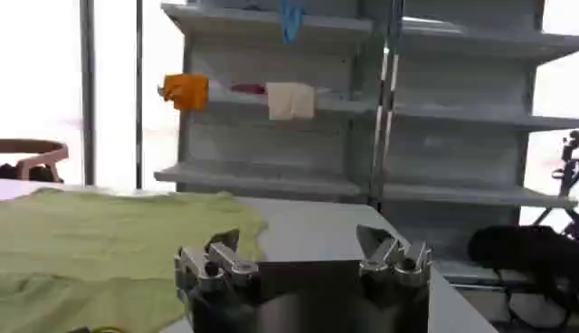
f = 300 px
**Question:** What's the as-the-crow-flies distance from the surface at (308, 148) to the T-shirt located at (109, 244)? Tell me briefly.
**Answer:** About 127 cm.

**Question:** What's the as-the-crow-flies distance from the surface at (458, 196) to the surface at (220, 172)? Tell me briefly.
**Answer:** About 109 cm.

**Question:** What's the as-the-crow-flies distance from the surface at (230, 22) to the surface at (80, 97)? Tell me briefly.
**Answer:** About 121 cm.

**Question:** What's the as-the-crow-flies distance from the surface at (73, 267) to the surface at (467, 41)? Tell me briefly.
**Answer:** About 154 cm.

